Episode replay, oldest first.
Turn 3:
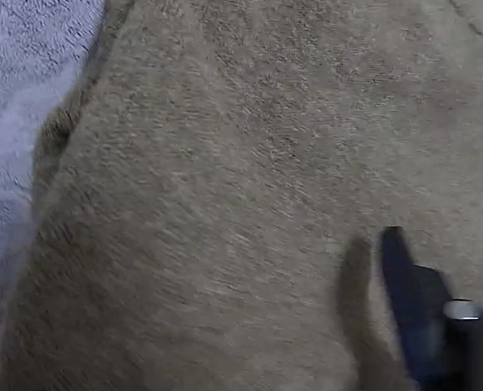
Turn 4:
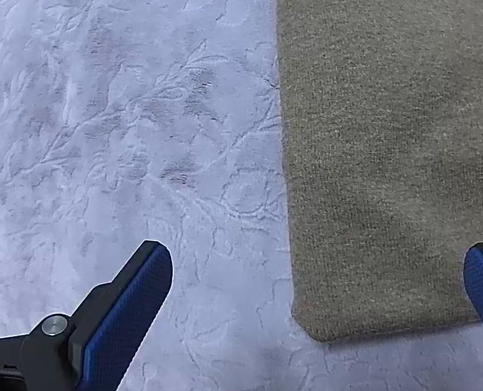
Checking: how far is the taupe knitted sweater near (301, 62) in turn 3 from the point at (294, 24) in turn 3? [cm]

1.2

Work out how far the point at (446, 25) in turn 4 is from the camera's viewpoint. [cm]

17.3

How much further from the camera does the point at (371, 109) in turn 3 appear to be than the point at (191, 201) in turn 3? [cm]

3.1

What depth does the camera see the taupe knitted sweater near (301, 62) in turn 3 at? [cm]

11.1

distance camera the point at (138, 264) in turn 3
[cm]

8.9

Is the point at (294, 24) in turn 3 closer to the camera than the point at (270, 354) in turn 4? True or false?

true

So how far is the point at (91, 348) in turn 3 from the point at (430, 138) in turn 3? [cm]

14.4

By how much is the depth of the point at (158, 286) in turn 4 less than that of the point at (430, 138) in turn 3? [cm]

3.3

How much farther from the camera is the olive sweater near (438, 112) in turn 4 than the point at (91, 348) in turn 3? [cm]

8.9

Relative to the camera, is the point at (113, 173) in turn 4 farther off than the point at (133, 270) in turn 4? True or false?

true

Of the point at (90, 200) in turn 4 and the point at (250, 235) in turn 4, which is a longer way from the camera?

point at (90, 200) in turn 4

